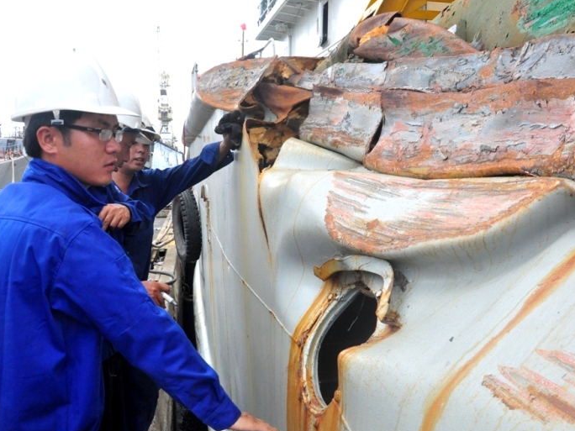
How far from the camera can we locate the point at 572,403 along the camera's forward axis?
668 millimetres

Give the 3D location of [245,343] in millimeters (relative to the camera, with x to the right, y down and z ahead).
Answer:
(-228, 702, 2557)

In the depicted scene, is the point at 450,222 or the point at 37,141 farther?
the point at 37,141

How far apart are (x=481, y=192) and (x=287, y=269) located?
836mm

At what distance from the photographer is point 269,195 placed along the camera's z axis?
1.76 metres

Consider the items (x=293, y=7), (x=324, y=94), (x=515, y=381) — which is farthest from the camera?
(x=293, y=7)

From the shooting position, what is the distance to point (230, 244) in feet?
9.71

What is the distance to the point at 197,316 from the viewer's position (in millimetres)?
6502

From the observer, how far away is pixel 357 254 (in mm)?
1283

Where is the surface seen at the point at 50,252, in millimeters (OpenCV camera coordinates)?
(-652, 102, 1301)

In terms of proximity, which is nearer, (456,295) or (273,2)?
(456,295)

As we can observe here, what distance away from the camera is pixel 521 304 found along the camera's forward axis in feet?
2.82

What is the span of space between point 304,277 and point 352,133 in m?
0.53

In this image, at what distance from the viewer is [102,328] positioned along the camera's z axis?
4.46 feet

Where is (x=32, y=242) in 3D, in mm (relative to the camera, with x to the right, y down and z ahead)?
(-704, 74, 1304)

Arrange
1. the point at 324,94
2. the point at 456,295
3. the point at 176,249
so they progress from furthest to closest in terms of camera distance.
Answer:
the point at 176,249 → the point at 324,94 → the point at 456,295

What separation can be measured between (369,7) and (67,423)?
3.79 meters

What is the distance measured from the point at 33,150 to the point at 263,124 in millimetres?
969

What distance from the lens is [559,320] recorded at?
2.55 feet

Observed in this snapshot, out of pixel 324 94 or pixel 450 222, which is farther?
pixel 324 94

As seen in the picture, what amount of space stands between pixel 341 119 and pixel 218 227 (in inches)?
86.9

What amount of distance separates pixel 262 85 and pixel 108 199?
0.87 metres

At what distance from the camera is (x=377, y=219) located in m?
1.21
